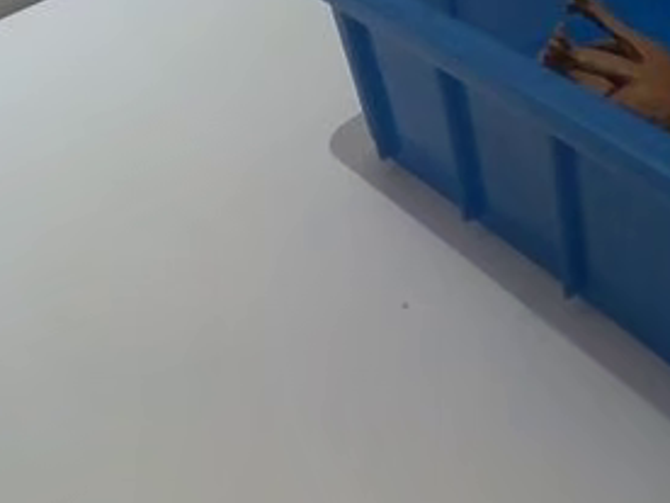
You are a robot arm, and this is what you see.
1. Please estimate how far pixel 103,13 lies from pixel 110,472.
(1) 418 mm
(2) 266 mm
(2) 266 mm
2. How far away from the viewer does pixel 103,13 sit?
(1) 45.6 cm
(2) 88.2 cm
(1) 45.6 cm
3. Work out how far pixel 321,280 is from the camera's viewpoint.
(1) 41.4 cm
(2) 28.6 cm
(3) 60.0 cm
(2) 28.6 cm
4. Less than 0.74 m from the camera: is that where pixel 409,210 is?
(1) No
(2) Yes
(2) Yes
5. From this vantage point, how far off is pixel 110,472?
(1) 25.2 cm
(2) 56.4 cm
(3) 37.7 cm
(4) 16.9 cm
(1) 25.2 cm
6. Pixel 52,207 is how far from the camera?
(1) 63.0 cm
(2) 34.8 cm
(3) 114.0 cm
(2) 34.8 cm
